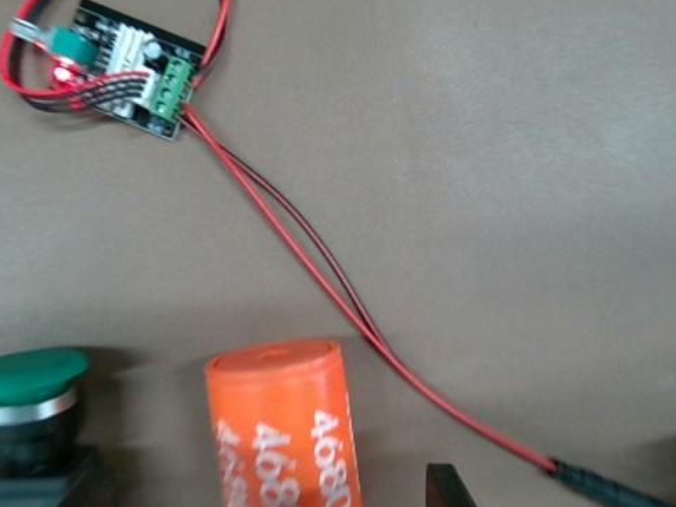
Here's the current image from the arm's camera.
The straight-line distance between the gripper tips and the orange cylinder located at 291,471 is 0.8 centimeters.
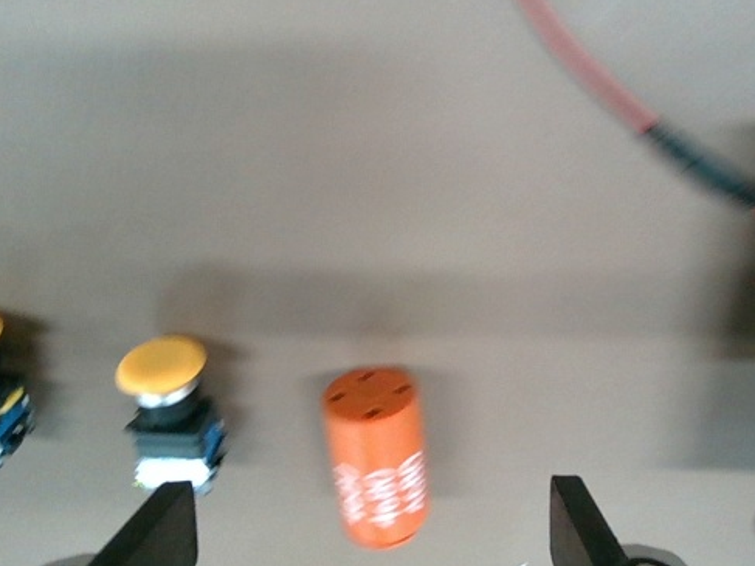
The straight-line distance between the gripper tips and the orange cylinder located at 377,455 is 11.3 centimeters.
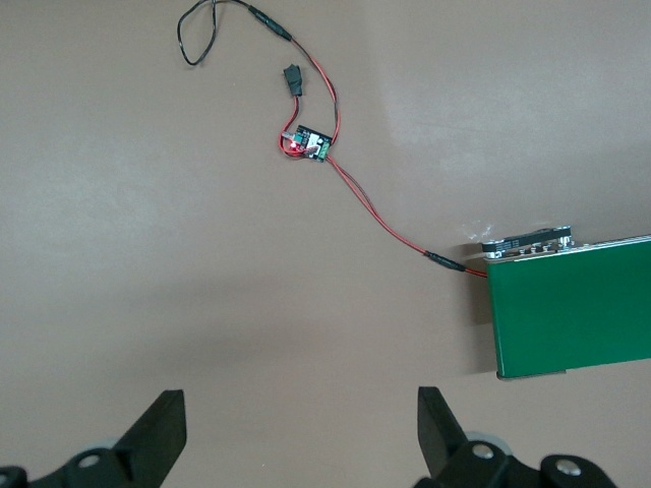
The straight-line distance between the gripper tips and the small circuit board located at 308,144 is 41.3 centimeters.
